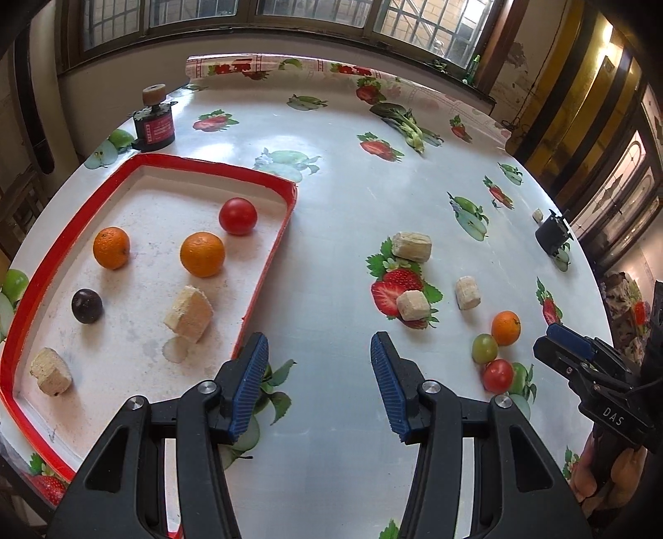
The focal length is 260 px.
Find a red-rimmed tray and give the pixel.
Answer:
(265, 265)

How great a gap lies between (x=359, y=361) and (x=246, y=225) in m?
0.140

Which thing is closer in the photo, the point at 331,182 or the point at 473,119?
the point at 331,182

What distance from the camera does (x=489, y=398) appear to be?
0.173 metres

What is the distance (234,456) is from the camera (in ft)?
0.408

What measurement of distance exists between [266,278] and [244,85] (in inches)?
19.29

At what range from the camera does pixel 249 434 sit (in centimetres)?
13.5

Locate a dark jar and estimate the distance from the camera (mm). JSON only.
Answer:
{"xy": [153, 129], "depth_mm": 248}

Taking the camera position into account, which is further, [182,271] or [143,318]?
[182,271]

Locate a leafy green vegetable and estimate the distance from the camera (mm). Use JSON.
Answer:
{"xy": [404, 120], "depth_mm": 418}

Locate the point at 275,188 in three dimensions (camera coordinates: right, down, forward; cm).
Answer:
(-4.1, -8.0, 23.4)

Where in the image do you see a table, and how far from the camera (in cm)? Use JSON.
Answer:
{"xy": [344, 216], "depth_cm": 25.7}

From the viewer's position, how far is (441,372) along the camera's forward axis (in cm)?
18.2

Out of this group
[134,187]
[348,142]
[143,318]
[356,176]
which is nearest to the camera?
[143,318]

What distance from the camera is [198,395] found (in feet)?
0.228

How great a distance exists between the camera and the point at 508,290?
0.828ft

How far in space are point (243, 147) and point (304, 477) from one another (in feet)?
1.168

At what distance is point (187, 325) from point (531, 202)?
672 millimetres

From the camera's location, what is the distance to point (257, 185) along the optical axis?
0.772 feet

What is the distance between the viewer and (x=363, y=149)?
34.8 cm

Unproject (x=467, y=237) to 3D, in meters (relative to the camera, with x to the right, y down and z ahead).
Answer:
(0.192, -0.044, 0.287)
